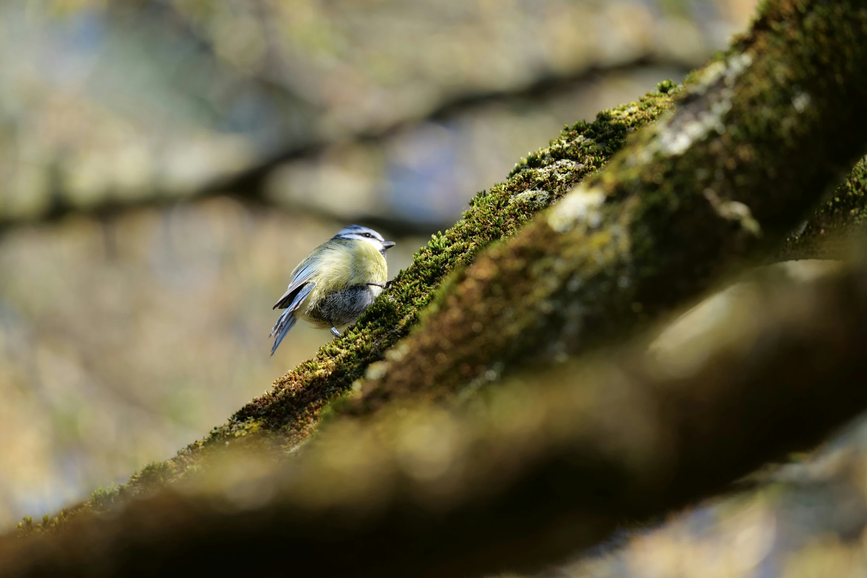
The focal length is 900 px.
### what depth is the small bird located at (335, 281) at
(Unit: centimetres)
59.1 cm.

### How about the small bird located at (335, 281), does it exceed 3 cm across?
Yes.

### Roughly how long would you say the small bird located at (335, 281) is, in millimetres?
103 mm.

